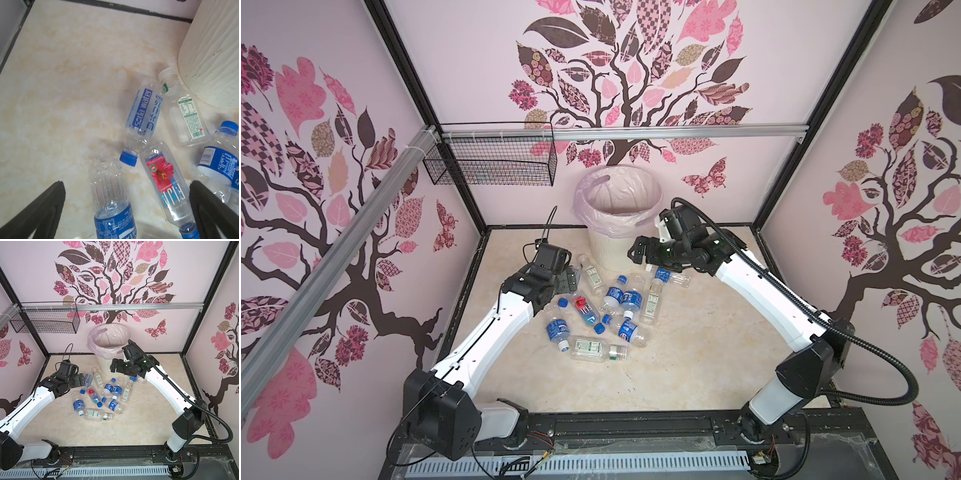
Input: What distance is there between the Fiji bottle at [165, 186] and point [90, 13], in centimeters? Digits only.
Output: 45.1
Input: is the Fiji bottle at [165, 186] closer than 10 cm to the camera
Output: No.
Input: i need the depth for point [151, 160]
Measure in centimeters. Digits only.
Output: 23.9
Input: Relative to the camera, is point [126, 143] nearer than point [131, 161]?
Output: No.
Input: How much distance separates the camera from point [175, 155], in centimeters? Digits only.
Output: 28.6
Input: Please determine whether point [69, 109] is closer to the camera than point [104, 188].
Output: No.
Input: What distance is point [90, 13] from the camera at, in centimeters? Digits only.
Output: 37.9
